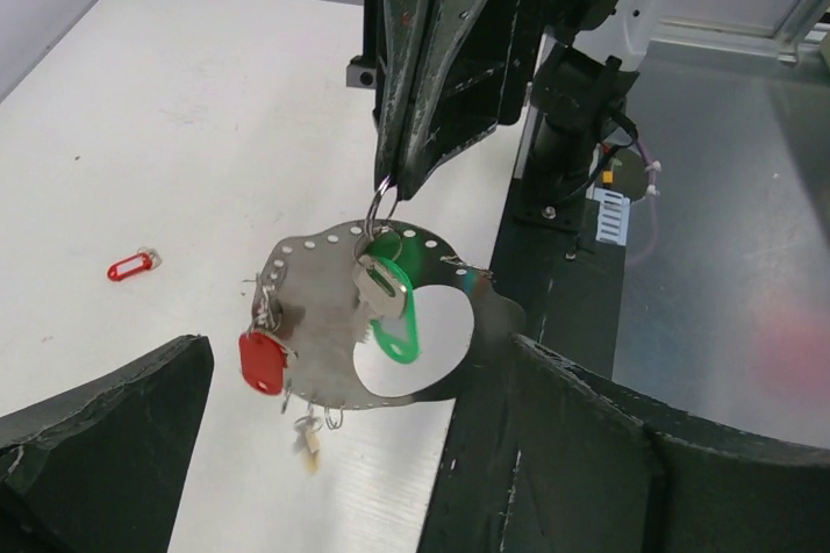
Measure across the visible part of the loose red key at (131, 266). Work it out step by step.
Actual span ≈ 5.5 cm
Endpoints: (109, 279), (157, 253)
Span in the image = √((157 - 109)² + (279 - 253)²) = 55 px
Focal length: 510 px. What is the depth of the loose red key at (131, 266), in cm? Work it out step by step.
Distance = focal length · actual span / span in the image = 510 · 5.5 / 55 = 51.0 cm
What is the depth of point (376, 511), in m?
0.41
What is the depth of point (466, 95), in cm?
19.7
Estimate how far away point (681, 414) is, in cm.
8.7
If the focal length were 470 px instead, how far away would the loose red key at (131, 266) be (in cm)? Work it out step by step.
Distance = focal length · actual span / span in the image = 470 · 5.5 / 55 = 47.0 cm
